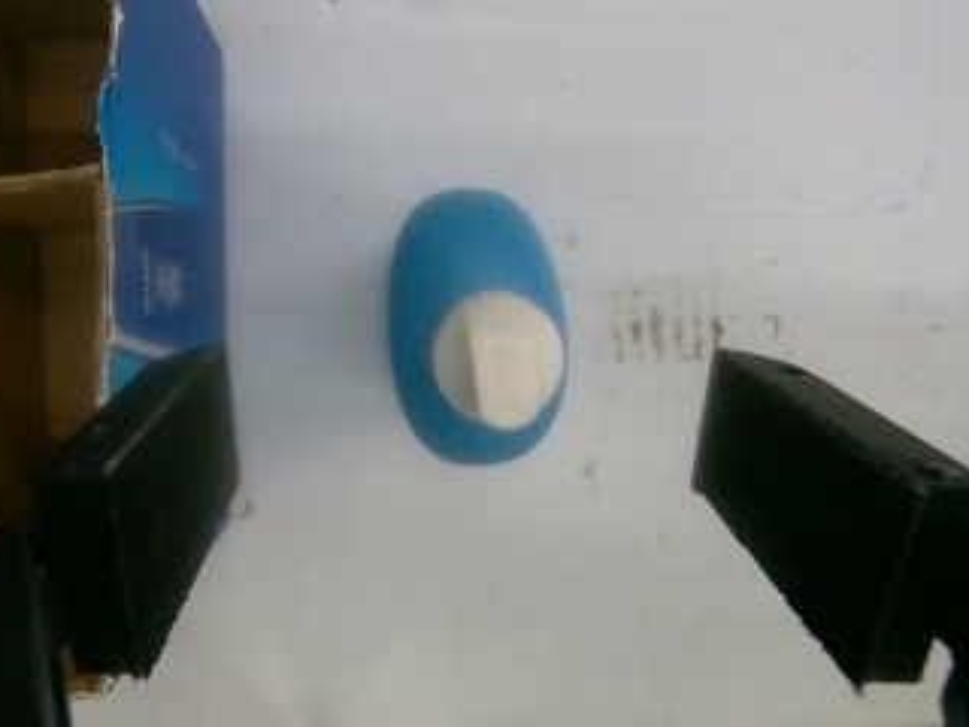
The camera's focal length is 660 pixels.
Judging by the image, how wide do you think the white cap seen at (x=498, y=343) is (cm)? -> 3.2
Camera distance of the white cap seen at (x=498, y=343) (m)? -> 0.158
